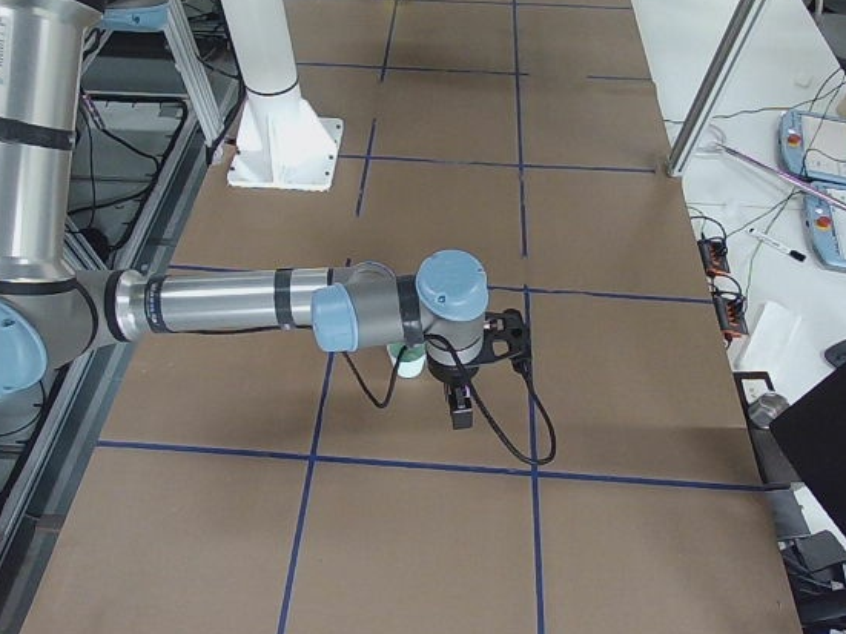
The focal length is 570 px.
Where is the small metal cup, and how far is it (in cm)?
(765, 409), 108.8 cm
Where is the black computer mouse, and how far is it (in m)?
(834, 355), 1.242 m
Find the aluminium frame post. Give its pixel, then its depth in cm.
(727, 71), 118.5 cm
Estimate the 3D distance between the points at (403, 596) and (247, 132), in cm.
111.7
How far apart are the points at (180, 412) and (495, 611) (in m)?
0.66
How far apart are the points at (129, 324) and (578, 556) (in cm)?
76.9
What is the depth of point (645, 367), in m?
1.13
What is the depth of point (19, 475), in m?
1.73
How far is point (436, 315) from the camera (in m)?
0.61
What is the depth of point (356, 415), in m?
1.07
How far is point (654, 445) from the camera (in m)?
1.04
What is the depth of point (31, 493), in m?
1.73
